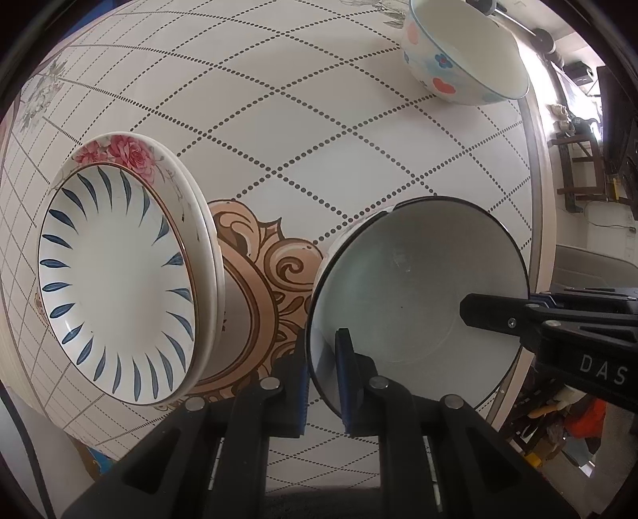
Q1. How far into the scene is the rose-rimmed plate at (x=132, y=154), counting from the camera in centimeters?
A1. The rose-rimmed plate at (x=132, y=154) sits about 10.0 cm away.

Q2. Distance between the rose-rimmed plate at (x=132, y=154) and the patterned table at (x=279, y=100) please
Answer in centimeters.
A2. About 10.5 cm, straight-line.

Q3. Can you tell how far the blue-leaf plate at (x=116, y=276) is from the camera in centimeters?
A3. I'd say 13.2 cm.

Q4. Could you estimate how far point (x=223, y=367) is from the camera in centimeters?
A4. Estimated at 17.2 cm.

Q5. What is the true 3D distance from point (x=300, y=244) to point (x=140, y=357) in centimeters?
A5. They're about 14.9 cm apart.

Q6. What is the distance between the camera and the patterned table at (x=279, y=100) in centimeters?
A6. Looks like 14.0 cm.

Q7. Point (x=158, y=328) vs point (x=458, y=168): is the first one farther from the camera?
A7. no

